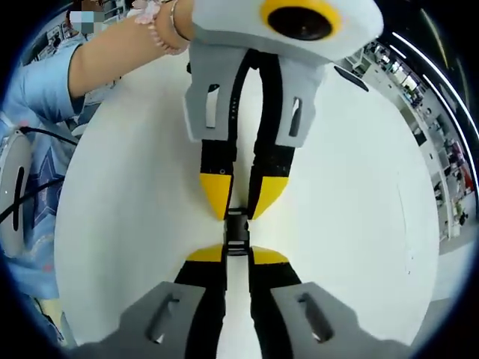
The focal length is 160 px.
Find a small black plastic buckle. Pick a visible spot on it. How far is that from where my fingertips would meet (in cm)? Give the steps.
Where the fingertips would meet: at (252, 243), depth: about 12.8 cm
Small black plastic buckle: at (236, 233), depth: about 12.7 cm
Forward = object depth - fingertip depth = 12.7 - 12.8 = -0.1 cm
Right of the fingertips: about -1.3 cm
Down from the fingertips: about -0.9 cm
Straight-line distance = sqrt(forward^2 + right^2 + down^2) = sqrt((-0.1)^2 + (-1.3)^2 + (-0.9)^2) = 1.6 cm
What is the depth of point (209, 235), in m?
0.124
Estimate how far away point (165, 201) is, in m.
0.129
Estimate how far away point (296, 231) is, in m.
0.136
